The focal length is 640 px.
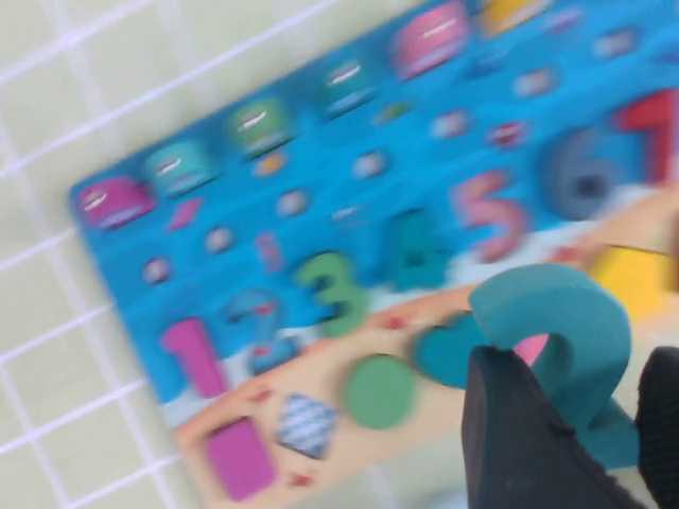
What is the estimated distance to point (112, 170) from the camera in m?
0.305

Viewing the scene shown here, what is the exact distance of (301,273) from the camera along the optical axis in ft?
0.961

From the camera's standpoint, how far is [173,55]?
0.998 feet

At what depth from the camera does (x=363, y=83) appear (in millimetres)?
288

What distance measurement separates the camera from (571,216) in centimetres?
28.5

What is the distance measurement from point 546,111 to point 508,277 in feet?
0.639

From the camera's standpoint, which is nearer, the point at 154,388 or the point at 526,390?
the point at 526,390

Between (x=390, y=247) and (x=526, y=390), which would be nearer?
(x=526, y=390)

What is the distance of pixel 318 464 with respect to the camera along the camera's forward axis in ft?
0.996

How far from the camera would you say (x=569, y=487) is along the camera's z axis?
0.069 meters

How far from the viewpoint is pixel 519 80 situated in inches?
11.35

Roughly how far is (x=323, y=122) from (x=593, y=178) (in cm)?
12.1

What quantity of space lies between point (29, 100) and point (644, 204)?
288mm

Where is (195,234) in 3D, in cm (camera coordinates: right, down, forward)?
(-6.8, -1.3, 30.2)

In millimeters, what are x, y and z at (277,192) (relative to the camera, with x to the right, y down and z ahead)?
(-29, -32, 298)

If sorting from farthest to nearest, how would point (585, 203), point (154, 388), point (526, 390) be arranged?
1. point (154, 388)
2. point (585, 203)
3. point (526, 390)

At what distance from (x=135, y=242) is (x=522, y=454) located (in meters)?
0.258

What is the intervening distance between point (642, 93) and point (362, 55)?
0.123 m

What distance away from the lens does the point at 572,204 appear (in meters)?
0.282

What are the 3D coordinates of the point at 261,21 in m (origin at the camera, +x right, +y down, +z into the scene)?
(-0.037, -0.111, 0.301)

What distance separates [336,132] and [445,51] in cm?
5.8

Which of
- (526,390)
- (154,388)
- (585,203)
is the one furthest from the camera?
(154,388)
